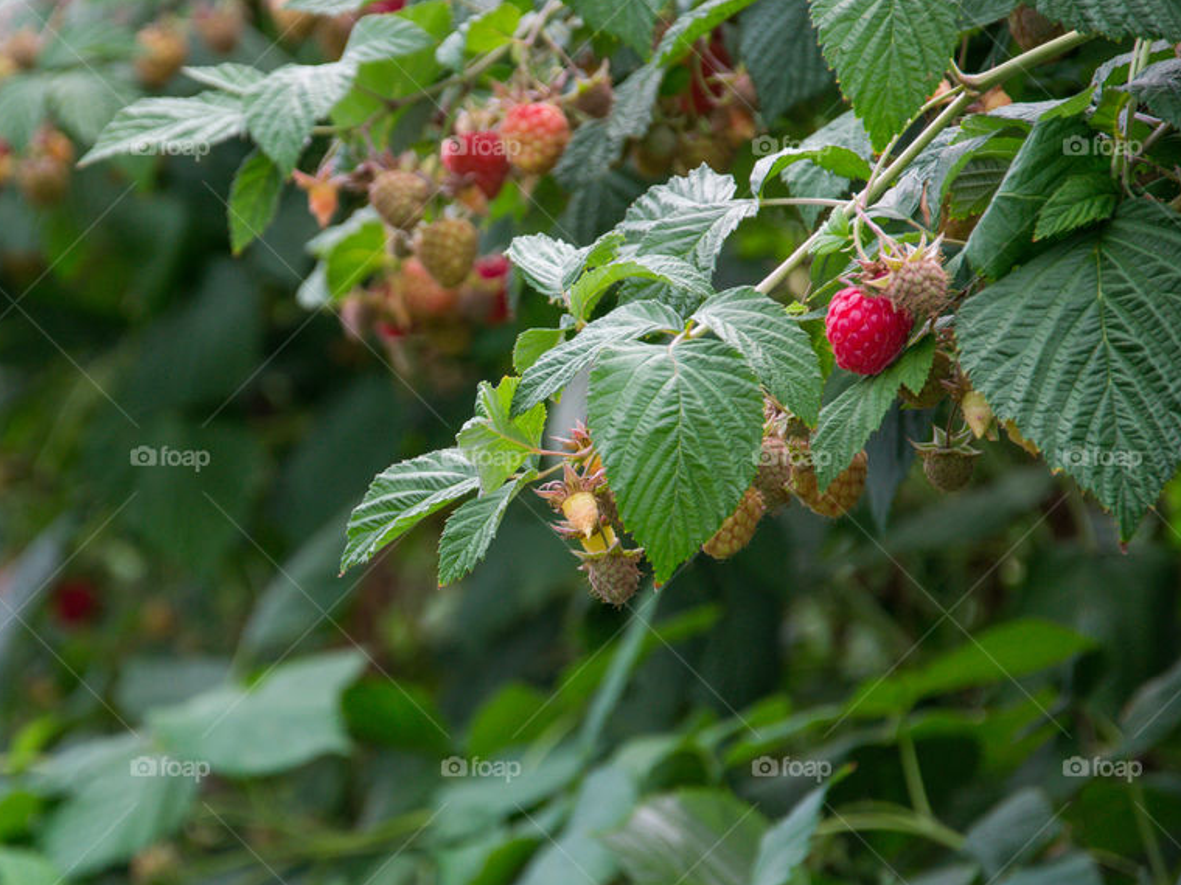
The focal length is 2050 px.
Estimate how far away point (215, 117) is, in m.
0.613
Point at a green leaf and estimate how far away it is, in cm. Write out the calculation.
Pixel: (675, 441)
Edges: (672, 575), (675, 345)
Size in the image = √((675 - 672)² + (575 - 345)²) = 230 px
True size ≈ 5.0 cm
Distance = focal length · true size / size in the image = 2050 · 5.0 / 230 = 44.6 cm
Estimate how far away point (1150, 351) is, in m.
0.461
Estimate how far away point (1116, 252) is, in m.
0.468
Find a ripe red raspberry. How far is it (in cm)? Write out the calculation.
Pixel: (866, 331)
Edges: (832, 300), (894, 359)
Size in the image = √((894 - 832)² + (359 - 300)²) = 86 px
True size ≈ 2.0 cm
Distance = focal length · true size / size in the image = 2050 · 2.0 / 86 = 47.7 cm
